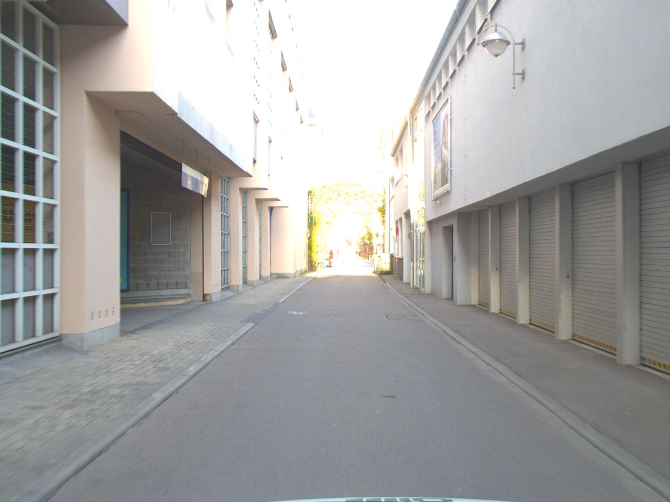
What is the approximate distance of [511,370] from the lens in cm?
892

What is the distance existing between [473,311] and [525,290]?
9.28ft

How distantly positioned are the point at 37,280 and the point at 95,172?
1.89 meters

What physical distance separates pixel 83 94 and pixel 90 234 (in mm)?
1954

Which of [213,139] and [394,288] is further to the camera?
[394,288]

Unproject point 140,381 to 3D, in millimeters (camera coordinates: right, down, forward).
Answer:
(-2211, 1422, 7830)

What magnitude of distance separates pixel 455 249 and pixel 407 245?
14.0m

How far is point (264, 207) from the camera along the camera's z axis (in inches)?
1352

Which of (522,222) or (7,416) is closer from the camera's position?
(7,416)

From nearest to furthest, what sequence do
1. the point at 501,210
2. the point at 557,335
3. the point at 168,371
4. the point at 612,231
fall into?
1. the point at 168,371
2. the point at 612,231
3. the point at 557,335
4. the point at 501,210

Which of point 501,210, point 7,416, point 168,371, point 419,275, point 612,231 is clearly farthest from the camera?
point 419,275

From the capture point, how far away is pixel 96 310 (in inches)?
409

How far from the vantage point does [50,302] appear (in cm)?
974

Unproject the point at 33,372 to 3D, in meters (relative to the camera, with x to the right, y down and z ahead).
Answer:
(-3.61, 1.39, 8.27)

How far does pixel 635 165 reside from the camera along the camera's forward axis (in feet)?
29.3

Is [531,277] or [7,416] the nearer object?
[7,416]

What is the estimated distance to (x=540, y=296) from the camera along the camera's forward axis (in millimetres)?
13769

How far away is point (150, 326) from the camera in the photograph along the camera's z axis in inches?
515

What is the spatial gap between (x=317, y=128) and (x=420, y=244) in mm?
43343

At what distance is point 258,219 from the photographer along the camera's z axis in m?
29.8

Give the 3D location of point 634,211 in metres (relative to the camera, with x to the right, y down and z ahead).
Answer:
(4.04, -0.50, 8.95)

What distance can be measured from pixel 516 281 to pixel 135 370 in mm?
9760

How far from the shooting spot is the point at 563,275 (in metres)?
11.5
